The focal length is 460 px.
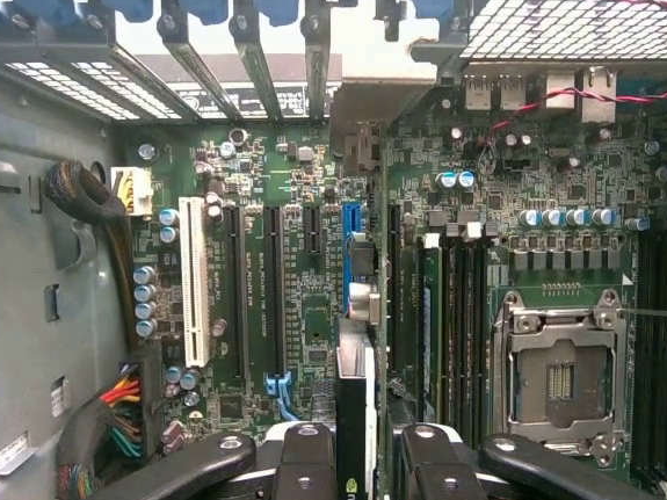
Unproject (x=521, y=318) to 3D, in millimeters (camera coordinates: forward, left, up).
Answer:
(244, -101, -37)

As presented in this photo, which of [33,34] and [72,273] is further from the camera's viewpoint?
[72,273]

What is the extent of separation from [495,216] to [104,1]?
0.655 feet

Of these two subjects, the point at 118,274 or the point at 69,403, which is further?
the point at 118,274

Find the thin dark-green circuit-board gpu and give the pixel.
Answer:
(353, 493)

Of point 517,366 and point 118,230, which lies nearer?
point 118,230

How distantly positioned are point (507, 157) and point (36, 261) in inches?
8.82

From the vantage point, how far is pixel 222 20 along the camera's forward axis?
12.5cm

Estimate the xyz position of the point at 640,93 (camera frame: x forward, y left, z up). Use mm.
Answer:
(240, -164, 83)

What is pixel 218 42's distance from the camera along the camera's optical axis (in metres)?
0.135

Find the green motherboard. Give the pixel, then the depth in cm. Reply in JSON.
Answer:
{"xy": [292, 202], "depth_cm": 24.1}

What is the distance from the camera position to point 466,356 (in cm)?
24.7

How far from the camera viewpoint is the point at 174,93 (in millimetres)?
186

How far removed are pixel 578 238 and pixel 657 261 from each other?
1.86 inches

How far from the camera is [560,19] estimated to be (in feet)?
0.534

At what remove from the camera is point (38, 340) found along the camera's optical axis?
173 mm

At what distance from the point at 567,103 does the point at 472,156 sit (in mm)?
50

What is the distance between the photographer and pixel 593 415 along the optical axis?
253mm

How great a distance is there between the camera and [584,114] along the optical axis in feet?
0.704
